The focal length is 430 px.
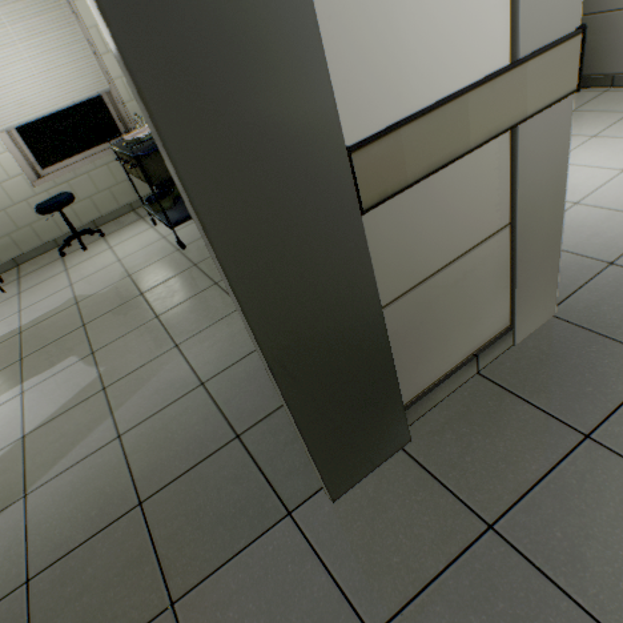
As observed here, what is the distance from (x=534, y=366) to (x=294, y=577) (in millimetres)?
1280

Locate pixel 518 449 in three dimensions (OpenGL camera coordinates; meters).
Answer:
(0.76, -0.51, -1.55)

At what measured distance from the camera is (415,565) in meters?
1.33

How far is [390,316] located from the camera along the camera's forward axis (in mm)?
1470

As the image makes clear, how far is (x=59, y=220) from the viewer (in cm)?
518

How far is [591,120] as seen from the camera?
12.1ft

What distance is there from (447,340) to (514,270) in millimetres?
385

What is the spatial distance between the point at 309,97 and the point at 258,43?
15cm

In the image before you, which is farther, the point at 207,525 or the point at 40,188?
the point at 40,188

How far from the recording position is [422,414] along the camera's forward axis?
1.77 meters

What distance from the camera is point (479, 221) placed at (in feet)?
5.03

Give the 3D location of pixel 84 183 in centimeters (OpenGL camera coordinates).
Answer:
(-274, 153, -518)

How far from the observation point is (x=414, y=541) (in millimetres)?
1384

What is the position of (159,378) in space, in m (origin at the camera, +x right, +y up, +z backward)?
(-0.91, -0.40, -2.51)

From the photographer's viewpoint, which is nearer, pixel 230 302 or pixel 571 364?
pixel 571 364

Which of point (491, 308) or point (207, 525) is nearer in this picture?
point (207, 525)

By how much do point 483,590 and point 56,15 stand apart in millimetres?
5953

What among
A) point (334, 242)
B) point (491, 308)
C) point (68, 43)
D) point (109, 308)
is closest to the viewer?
point (334, 242)

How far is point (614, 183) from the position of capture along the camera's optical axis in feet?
9.24

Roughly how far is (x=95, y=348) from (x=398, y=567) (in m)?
2.54

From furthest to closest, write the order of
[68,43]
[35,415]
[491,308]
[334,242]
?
[68,43] → [35,415] → [491,308] → [334,242]

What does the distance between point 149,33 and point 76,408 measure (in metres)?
2.33

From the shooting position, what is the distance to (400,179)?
1208 millimetres
